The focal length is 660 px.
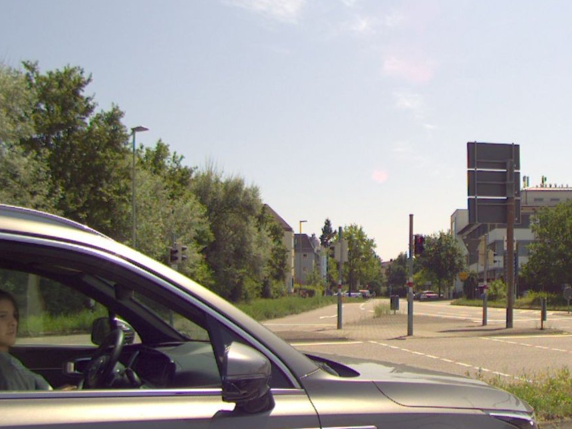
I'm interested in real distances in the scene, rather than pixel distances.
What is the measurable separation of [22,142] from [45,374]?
24.3 meters

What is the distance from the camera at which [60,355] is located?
130 inches

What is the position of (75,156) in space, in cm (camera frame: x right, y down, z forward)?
(-840, -218, 2799)

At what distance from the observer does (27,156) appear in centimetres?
2305

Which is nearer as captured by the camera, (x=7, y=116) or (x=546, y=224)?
(x=7, y=116)

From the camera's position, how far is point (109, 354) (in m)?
3.38

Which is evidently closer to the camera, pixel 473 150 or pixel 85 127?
pixel 473 150

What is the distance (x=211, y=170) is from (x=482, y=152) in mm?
25052

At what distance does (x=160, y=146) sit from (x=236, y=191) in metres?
7.94

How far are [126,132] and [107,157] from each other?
53.6 inches

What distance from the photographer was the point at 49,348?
10.8 feet

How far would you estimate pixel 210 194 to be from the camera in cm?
4515

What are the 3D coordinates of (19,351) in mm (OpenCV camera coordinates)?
(-1259, 633, 3216)

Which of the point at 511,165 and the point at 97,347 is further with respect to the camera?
the point at 511,165

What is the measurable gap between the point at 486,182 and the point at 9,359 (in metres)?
23.4

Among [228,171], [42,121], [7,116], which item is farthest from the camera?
[228,171]

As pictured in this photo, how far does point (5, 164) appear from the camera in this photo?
24.5m

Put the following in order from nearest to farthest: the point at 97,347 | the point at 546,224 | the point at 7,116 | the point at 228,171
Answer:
1. the point at 97,347
2. the point at 7,116
3. the point at 228,171
4. the point at 546,224

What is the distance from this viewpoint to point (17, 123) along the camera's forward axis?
83.0 feet

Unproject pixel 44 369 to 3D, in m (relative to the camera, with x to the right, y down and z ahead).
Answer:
(-1.16, 0.73, 3.25)

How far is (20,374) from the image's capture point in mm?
3155

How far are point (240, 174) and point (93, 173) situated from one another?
59.4 feet

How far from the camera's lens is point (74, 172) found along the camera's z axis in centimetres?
2768
